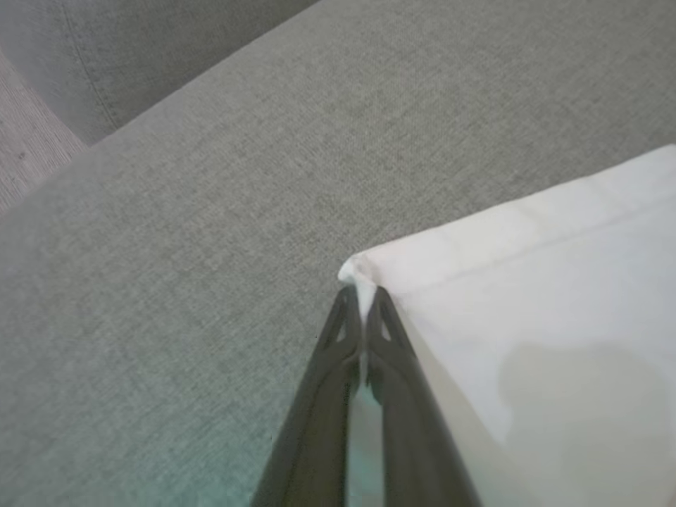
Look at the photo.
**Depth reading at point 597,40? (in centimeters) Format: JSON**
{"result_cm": 13.2}

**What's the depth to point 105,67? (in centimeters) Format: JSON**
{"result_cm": 22.8}

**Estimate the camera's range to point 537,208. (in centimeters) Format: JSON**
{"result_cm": 11.1}

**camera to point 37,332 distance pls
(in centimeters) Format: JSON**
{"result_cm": 11.6}

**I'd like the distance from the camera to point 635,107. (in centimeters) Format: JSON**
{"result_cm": 12.2}

